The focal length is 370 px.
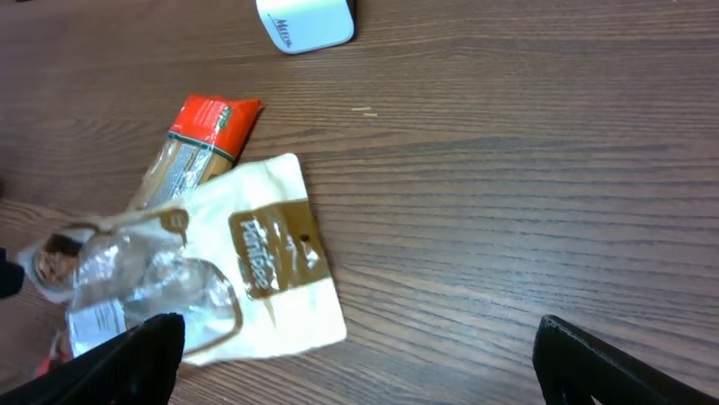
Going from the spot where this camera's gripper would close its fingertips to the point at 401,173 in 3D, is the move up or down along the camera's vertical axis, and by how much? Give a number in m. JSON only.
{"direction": "up", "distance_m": 0.057}

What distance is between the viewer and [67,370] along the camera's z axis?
2.53 inches

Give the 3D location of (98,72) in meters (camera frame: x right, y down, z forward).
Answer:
(-0.368, -0.183, 0.514)

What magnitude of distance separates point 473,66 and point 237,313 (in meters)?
0.28

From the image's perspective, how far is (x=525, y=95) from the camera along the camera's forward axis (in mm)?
291

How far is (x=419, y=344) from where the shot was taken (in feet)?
0.81

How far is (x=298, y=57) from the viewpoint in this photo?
1.288 feet

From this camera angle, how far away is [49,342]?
0.35 metres

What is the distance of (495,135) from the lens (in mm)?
286

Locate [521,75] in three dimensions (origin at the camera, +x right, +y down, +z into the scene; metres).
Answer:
(0.137, -0.103, 0.299)

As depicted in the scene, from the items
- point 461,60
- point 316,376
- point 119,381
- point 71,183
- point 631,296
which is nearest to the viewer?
point 119,381

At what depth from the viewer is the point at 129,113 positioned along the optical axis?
0.45m

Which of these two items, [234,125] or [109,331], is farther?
[234,125]

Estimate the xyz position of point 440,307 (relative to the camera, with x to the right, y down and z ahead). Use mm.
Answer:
(58, 74, 251)

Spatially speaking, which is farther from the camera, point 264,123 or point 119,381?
point 264,123

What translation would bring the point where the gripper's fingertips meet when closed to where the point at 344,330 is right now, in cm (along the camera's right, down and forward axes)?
(-0.8, 5.9, 17.1)

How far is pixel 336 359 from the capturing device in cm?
26.0

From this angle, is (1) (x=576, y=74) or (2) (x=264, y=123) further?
(2) (x=264, y=123)

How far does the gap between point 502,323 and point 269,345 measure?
16.4 centimetres

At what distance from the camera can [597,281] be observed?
0.745ft

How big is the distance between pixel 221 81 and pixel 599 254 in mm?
401

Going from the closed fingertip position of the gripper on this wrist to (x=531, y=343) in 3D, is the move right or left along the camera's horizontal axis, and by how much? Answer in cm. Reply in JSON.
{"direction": "right", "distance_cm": 11.0}

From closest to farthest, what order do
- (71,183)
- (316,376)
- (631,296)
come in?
(631,296), (316,376), (71,183)

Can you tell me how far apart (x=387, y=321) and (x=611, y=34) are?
0.29 m

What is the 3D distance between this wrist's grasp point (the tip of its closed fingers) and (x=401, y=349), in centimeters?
17.1

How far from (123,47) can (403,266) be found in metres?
0.52

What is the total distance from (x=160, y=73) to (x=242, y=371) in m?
0.39
